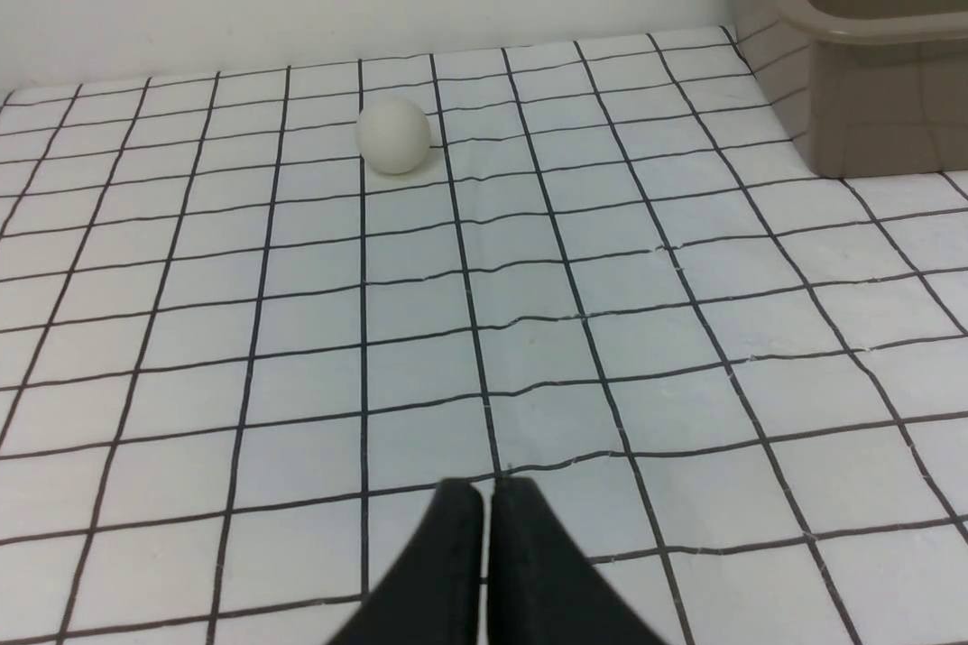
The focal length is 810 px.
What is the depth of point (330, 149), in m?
0.46
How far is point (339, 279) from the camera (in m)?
0.38
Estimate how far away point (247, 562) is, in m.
0.27
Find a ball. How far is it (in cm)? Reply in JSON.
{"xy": [394, 136], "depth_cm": 42.3}
